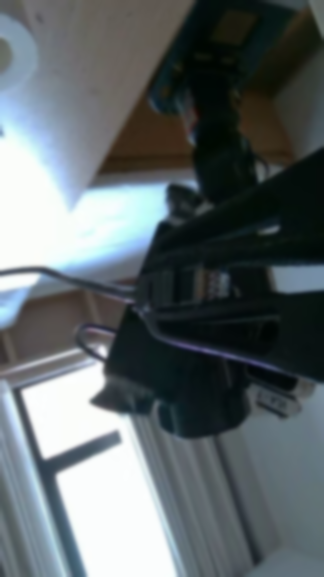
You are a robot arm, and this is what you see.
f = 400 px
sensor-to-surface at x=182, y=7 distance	0.42 m.
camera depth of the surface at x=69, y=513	2.59 m.
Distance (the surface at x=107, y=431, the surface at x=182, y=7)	2.81 m.
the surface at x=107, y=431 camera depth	2.86 m.
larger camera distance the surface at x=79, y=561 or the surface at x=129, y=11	The surface at x=79, y=561.
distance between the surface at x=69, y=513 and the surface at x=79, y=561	0.31 m.
